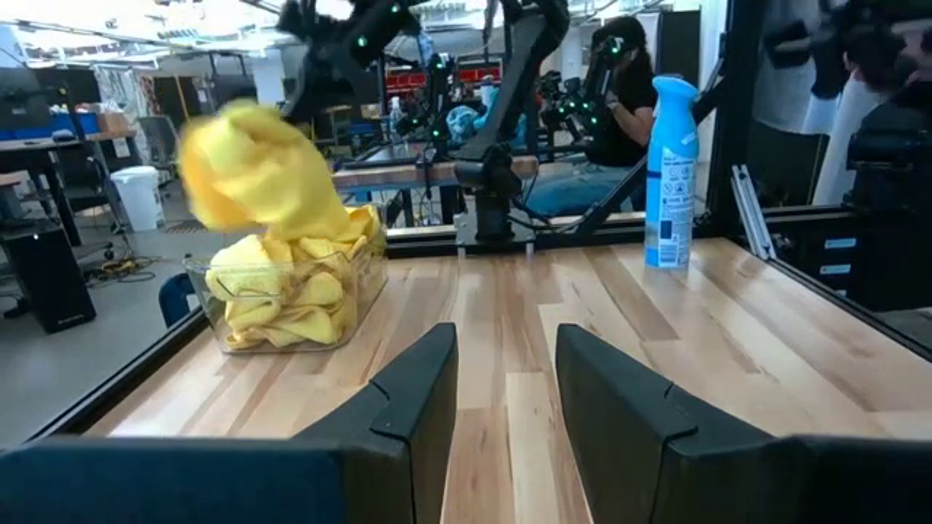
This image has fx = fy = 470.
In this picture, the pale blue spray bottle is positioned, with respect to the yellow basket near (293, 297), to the right.
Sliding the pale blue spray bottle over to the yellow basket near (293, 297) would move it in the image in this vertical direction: down.
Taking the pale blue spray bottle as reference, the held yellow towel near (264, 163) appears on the left side in the photo.
